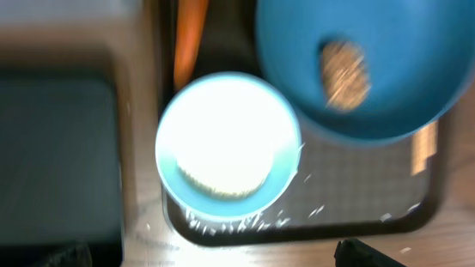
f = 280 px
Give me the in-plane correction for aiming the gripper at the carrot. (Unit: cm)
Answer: 2.7 centimeters to the left and 5.0 centimeters up
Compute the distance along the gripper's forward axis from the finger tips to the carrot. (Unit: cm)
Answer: 18.8 centimeters
